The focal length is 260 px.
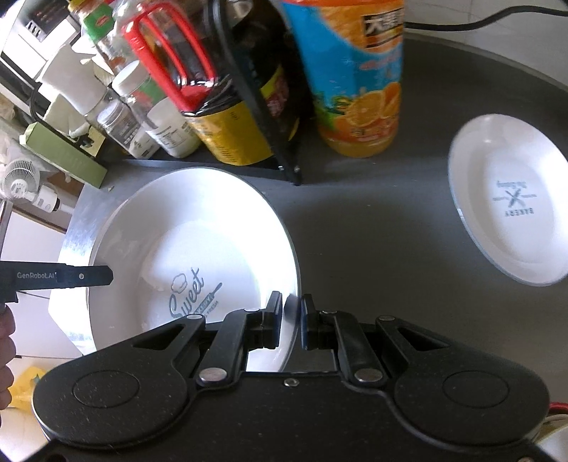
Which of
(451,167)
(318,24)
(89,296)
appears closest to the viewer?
(318,24)

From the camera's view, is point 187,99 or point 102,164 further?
point 102,164

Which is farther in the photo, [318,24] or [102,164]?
[102,164]

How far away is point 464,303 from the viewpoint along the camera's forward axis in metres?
0.18

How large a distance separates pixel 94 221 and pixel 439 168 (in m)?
0.47

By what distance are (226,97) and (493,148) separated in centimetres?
25.9

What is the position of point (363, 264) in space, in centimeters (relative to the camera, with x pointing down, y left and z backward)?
(2.7, -6.3, -22.1)

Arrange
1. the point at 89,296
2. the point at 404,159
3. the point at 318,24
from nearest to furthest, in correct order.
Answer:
the point at 318,24
the point at 89,296
the point at 404,159

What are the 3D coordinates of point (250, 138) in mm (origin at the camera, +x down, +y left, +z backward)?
(-81, 34, -215)

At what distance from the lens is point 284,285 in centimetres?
14.7

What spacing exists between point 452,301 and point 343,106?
7.17 inches

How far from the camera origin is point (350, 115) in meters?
0.19

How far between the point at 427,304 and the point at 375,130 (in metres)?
0.15

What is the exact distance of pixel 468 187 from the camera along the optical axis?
20.0 cm

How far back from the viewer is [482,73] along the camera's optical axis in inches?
8.74

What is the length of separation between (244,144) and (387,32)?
5.87 inches

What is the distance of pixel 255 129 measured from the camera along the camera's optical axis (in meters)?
0.21

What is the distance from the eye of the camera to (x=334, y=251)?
23.0 cm

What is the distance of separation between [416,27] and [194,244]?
271 mm

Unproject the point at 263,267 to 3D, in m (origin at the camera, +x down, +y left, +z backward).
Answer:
(0.022, 0.017, -0.168)

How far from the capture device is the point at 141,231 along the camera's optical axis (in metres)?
0.20

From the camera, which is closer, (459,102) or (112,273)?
(112,273)

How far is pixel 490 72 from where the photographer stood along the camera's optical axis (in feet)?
0.71
